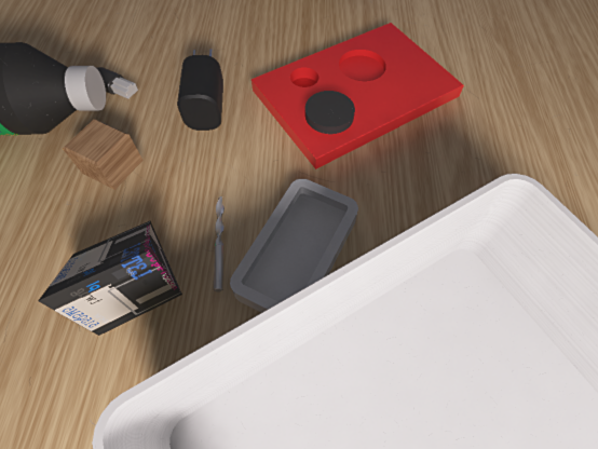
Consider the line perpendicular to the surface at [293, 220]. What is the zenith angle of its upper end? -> 1°.
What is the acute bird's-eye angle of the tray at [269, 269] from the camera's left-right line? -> 62°.
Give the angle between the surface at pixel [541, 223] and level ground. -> 90°.
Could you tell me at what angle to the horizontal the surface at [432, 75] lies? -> 0°.
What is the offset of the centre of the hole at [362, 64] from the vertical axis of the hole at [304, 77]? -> 5 cm.
